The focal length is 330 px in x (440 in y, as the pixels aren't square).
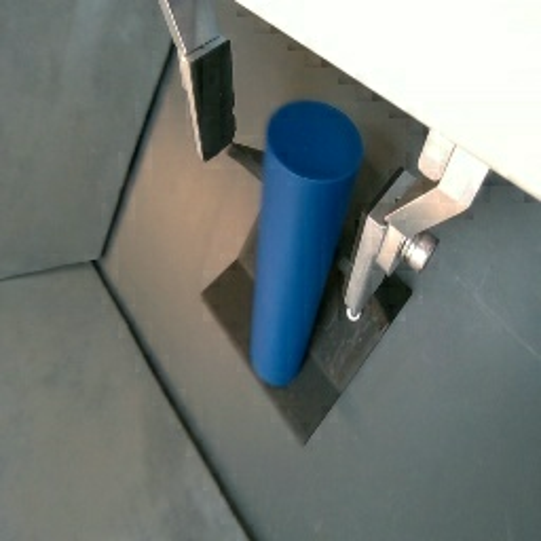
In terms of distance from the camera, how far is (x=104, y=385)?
0.353 metres

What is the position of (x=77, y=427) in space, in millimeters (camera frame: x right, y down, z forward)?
(-193, 122, 337)

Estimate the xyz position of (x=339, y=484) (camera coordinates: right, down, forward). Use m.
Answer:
(0.060, 0.128, 0.261)

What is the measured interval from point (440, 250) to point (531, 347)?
64mm

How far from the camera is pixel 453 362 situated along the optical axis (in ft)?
0.695

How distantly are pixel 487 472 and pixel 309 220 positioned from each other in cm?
18.0

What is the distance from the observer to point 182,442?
0.333 metres

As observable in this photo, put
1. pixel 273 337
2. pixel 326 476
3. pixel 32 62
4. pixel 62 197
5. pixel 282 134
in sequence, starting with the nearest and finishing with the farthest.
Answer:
1. pixel 282 134
2. pixel 273 337
3. pixel 326 476
4. pixel 32 62
5. pixel 62 197

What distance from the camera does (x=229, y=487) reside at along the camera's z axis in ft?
1.059

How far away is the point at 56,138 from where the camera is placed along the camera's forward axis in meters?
0.335

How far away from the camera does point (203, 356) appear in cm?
32.6

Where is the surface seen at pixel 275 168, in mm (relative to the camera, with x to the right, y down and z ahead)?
(4, -30, 130)

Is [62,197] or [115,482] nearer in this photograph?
[115,482]

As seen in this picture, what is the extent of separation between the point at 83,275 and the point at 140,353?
0.111 m

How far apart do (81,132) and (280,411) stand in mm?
286

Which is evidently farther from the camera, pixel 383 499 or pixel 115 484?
pixel 115 484

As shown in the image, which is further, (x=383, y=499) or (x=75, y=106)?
(x=75, y=106)

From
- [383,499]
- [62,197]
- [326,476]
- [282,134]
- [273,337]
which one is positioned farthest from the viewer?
[62,197]

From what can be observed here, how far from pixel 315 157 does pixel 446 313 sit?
5.47 inches

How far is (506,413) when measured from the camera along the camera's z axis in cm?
19.9

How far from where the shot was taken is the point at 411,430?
0.229 metres

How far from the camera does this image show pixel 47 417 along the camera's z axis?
1.119 ft

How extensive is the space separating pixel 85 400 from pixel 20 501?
8.4 cm
